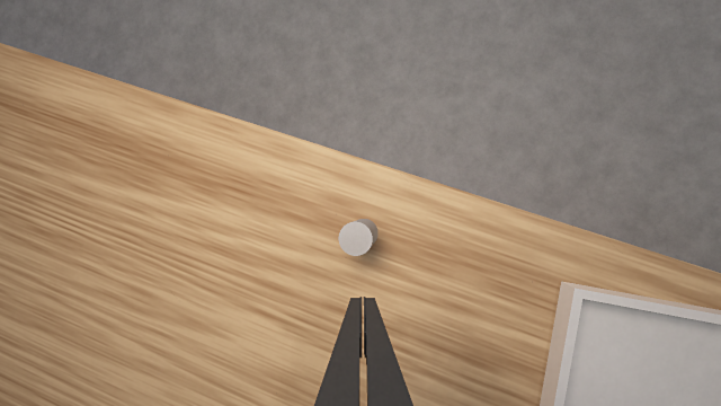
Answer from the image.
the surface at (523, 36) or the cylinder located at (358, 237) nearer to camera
the cylinder located at (358, 237)
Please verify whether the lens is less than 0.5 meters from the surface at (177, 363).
yes
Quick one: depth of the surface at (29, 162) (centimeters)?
35.0 centimeters
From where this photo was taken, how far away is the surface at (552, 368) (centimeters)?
26.8 centimeters
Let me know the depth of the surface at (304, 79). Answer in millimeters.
1105 millimeters
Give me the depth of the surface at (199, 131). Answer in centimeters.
32.2 centimeters
